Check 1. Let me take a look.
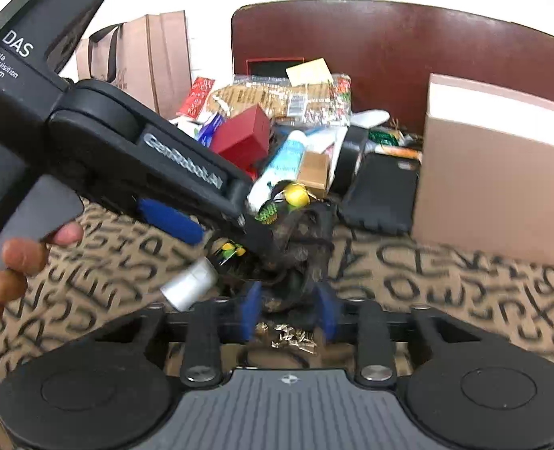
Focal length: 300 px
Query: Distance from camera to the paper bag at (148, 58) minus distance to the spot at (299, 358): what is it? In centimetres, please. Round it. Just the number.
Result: 32
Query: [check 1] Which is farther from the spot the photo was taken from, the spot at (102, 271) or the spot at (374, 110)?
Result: spot at (374, 110)
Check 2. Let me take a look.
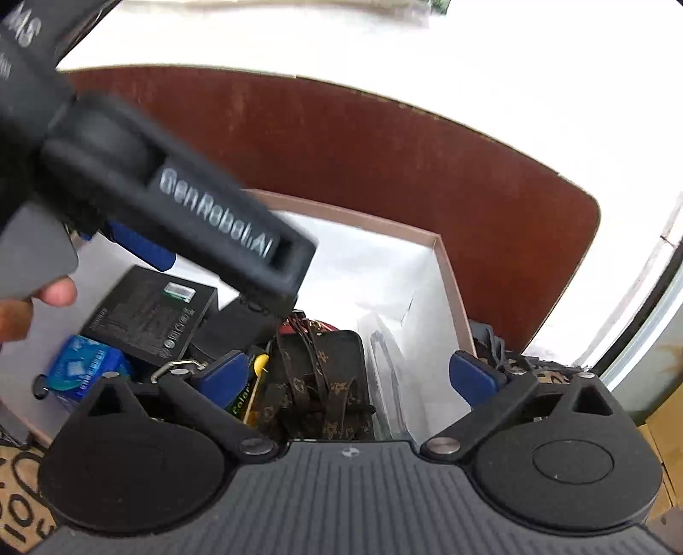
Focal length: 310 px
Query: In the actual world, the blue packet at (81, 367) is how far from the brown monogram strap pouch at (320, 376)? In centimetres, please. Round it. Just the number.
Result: 18
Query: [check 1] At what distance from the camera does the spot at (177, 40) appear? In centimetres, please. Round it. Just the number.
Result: 54
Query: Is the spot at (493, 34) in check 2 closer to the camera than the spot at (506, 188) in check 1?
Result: no
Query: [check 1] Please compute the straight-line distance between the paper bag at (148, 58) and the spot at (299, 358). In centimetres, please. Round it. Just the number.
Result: 59
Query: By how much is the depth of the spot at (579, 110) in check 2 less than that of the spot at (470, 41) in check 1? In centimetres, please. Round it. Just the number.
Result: 6
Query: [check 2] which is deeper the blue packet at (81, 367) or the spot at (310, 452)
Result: blue packet at (81, 367)
